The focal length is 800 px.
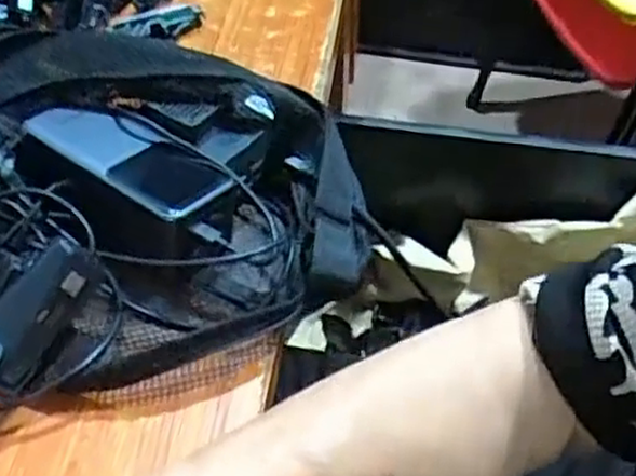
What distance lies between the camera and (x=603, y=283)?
1.057 feet

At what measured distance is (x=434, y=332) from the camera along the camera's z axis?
365mm

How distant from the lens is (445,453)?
1.096 feet

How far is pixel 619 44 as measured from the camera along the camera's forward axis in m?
1.090

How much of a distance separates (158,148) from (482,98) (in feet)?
4.003

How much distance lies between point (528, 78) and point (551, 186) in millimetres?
600

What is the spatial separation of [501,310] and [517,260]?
2.340ft

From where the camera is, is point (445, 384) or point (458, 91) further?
point (458, 91)

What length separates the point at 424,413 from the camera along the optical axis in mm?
335

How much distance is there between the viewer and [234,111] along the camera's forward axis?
0.476 metres

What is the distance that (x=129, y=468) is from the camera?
1.254 feet

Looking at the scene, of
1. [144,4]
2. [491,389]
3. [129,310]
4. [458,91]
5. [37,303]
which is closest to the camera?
[491,389]

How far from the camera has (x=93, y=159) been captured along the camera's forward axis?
1.446ft

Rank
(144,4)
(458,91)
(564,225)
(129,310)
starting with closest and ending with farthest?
(129,310), (144,4), (564,225), (458,91)

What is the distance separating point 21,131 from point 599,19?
859 mm

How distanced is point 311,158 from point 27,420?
215mm

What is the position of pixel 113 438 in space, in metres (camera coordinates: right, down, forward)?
(-0.099, 0.097, 0.390)

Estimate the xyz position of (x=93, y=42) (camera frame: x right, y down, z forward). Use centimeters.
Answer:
(-14.4, -12.5, 50.3)

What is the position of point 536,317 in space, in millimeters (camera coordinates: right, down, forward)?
(91, 33, 341)

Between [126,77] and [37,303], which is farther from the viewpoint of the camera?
[126,77]

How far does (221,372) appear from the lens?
1.355ft

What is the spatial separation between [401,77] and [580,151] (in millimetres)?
638

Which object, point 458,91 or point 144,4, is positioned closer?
point 144,4
